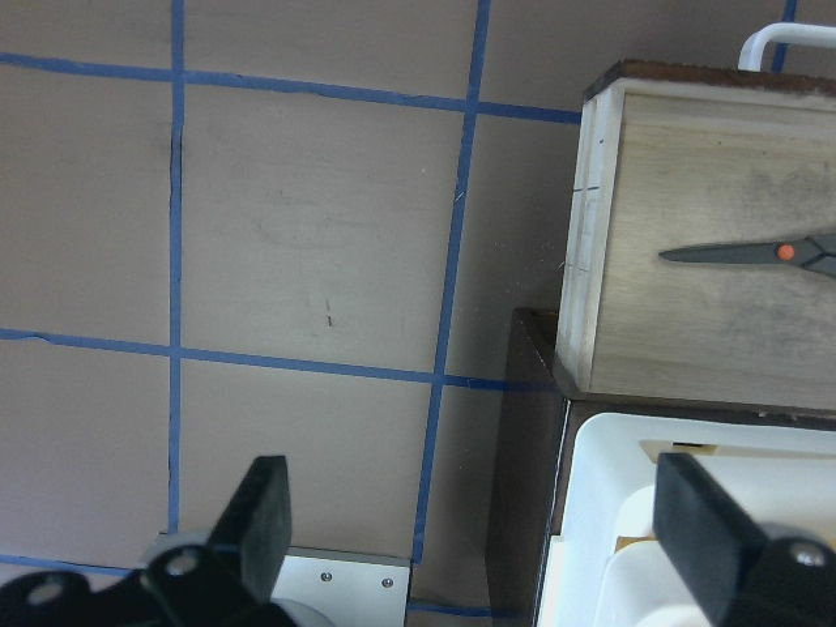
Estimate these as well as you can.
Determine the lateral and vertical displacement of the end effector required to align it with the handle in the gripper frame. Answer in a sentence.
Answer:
In the wrist camera view, aligning the jaws with the handle takes a move of 21 centimetres right and 15 centimetres up.
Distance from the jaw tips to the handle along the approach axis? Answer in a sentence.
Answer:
Ignoring sideways offset, the handle is ahead of the fingertips along the tool axis by 23 centimetres.
